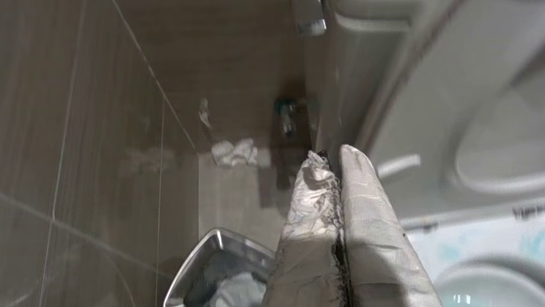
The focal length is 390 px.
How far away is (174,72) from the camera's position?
0.769 m

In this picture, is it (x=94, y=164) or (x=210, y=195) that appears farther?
(x=210, y=195)

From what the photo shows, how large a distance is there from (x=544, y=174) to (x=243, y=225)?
695 mm

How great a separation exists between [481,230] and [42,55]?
57.4 centimetres

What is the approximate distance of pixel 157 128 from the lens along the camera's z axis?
0.766m

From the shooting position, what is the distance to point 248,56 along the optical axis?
738mm

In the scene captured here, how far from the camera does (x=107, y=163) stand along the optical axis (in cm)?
52.7

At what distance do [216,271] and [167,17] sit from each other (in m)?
0.437

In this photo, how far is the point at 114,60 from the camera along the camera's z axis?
1.916 feet

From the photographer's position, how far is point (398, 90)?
1.044 feet

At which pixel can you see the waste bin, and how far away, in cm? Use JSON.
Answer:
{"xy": [201, 298], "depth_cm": 68.3}

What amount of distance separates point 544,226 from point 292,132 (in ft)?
1.656

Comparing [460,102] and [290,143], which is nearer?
[460,102]

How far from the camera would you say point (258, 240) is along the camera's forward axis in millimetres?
964

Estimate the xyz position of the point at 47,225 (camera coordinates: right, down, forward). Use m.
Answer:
(-0.212, 0.068, 0.375)

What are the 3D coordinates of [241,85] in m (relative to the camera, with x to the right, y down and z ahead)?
(-0.063, -0.137, 0.817)

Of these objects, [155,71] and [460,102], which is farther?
[155,71]

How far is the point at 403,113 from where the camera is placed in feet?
1.105
